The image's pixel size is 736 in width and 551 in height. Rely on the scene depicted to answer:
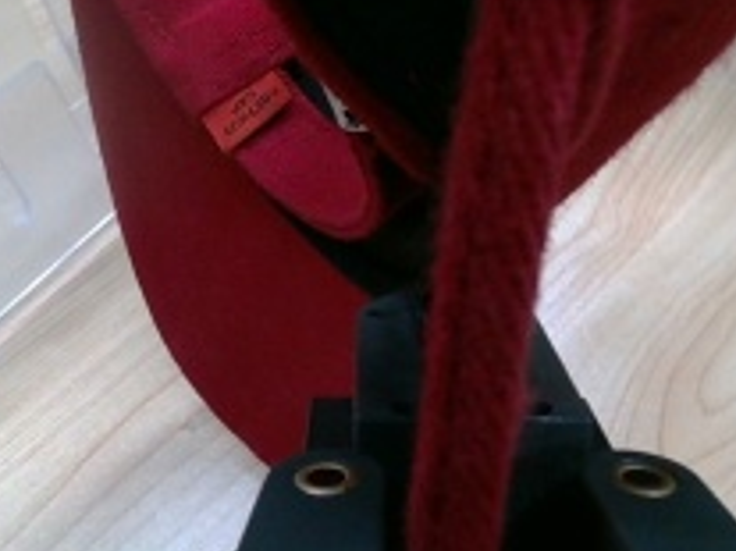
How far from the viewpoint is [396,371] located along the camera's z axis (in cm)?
9.1

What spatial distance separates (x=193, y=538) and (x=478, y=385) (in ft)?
0.701

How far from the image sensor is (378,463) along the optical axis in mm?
83

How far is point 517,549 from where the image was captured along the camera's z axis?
8.1 centimetres

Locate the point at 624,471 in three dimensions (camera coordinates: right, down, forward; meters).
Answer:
(0.026, 0.020, 0.077)

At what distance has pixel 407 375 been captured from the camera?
9.0 cm

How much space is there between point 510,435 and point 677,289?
0.285 meters

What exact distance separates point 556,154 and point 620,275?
0.291 meters

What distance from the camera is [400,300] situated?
117mm

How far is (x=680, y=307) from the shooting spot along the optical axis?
1.048ft

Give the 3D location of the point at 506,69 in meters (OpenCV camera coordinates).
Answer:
(0.010, -0.015, 0.056)

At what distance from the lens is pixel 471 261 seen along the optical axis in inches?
2.39

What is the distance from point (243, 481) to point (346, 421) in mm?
200

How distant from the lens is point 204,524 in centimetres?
25.8

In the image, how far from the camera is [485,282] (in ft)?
0.201

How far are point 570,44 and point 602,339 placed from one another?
27.1 cm

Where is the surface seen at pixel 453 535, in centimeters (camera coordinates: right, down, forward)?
(0.8, 2.3, 6.8)
